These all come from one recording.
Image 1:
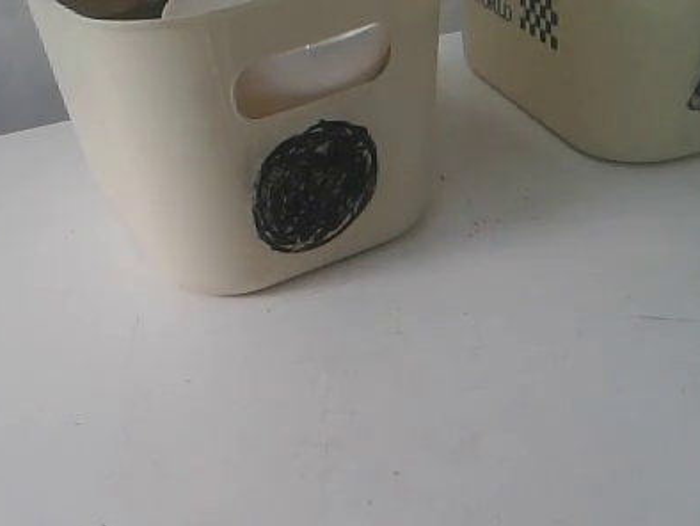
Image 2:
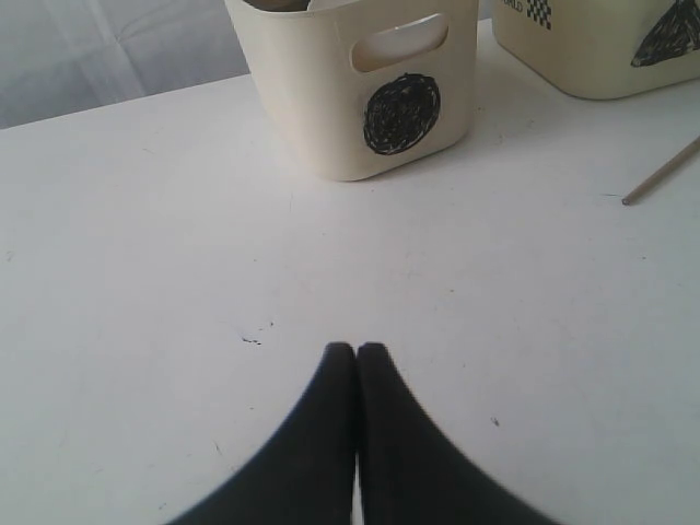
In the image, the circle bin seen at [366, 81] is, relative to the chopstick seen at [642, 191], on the left.
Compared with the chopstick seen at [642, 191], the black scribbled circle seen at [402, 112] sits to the left in the photo.
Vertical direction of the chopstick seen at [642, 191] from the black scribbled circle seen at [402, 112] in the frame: down
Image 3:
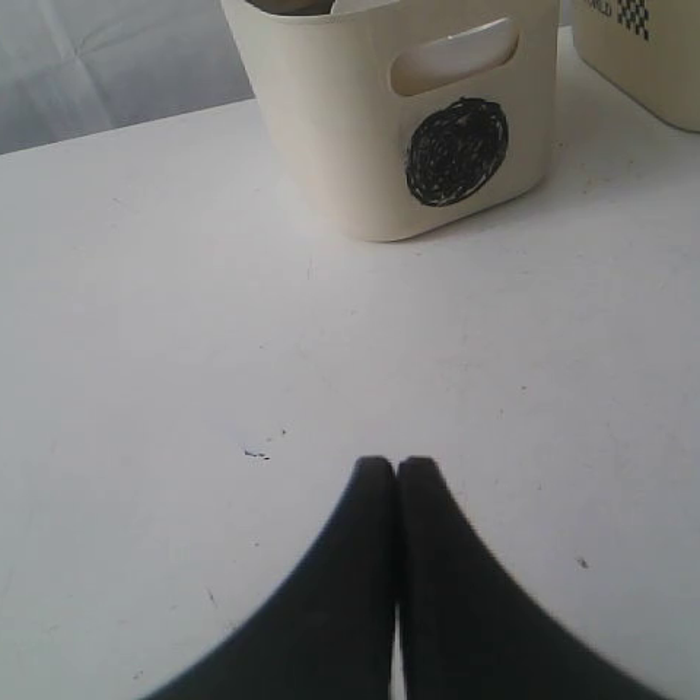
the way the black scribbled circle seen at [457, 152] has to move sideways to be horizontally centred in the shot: left.
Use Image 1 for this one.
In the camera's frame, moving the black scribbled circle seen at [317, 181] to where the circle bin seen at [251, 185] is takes 32 millimeters to the left, 4 millimeters down and 12 millimeters back.
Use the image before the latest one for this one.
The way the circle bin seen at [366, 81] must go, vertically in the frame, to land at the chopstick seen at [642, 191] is down.
